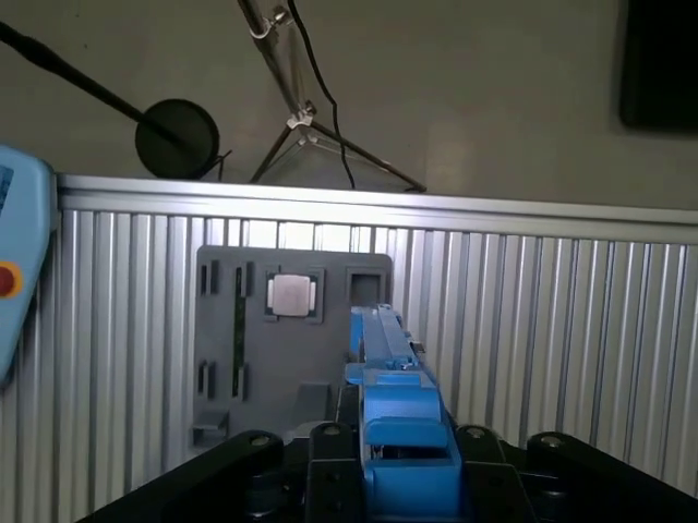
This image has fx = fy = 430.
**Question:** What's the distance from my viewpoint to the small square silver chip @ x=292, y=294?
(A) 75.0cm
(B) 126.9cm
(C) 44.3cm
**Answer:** (C) 44.3cm

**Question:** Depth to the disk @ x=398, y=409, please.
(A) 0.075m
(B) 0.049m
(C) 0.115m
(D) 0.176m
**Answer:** (C) 0.115m

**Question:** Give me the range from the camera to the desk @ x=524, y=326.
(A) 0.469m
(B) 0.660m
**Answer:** (A) 0.469m

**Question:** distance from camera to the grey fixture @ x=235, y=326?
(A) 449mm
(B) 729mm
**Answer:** (A) 449mm

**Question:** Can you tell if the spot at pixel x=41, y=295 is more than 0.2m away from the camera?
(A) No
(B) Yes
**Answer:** (B) Yes

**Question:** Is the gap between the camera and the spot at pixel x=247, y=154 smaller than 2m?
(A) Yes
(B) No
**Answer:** (A) Yes

